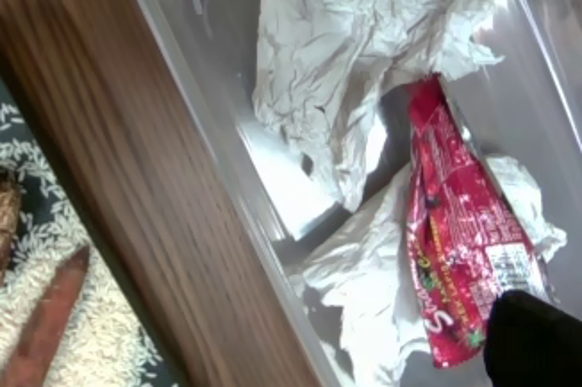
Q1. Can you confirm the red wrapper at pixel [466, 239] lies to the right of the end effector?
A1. yes

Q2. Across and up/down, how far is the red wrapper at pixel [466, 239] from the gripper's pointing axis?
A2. right: 0.120 meters, then down: 0.102 meters

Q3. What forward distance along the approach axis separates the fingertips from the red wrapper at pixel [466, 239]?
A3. 0.146 meters

